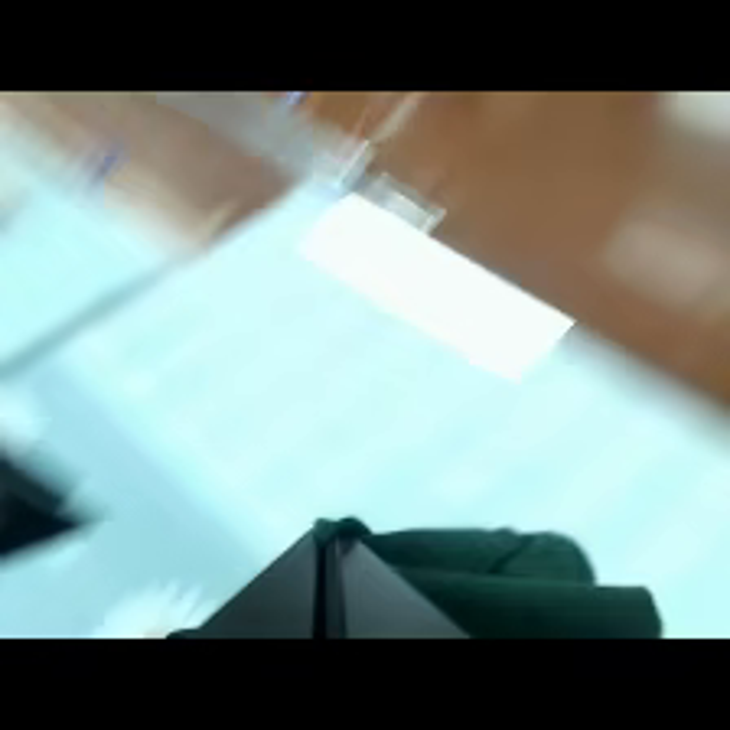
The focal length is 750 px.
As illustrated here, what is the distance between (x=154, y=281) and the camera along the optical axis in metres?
0.805

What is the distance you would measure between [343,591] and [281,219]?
27.34 inches

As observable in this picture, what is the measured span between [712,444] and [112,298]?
58.9cm

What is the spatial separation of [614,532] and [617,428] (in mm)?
92

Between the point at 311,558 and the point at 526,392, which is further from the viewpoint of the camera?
the point at 526,392

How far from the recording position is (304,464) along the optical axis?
66.6 cm

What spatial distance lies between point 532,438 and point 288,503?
21.5 cm

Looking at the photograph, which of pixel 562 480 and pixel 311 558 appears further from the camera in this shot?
pixel 562 480

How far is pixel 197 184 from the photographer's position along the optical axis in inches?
32.83

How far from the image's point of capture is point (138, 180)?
85.1cm

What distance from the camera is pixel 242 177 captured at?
2.716 feet

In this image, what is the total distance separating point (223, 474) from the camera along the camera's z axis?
67.4 centimetres

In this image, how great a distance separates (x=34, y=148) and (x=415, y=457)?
0.598m

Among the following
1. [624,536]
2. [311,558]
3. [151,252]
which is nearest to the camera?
[311,558]

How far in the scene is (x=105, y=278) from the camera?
0.815 m

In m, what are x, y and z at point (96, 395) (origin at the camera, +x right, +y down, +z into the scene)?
(-0.220, -0.010, 0.745)

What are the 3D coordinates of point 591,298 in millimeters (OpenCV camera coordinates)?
(247, -97, 672)

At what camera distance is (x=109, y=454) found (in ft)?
2.324

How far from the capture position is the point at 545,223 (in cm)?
69.8

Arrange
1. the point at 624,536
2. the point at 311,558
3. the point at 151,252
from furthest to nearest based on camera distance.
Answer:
the point at 151,252 → the point at 624,536 → the point at 311,558

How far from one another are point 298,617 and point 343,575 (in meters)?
0.025

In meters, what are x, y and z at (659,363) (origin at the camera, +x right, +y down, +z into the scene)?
(0.293, -0.036, 0.640)

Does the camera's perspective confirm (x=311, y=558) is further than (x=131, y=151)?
No
